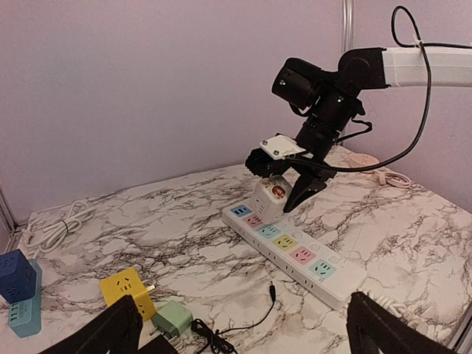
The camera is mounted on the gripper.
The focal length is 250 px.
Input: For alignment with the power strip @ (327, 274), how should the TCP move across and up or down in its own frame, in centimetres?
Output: It's 12.9 centimetres to the right and 18.3 centimetres down.
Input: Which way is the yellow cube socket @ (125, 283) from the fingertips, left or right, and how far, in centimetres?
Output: Estimate: 15.8 centimetres to the left.
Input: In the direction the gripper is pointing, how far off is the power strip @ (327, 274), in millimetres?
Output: About 192 millimetres.
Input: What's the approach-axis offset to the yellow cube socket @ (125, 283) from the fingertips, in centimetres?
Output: The yellow cube socket @ (125, 283): 14.8 centimetres.
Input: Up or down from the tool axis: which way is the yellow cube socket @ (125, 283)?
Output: Move the gripper down.
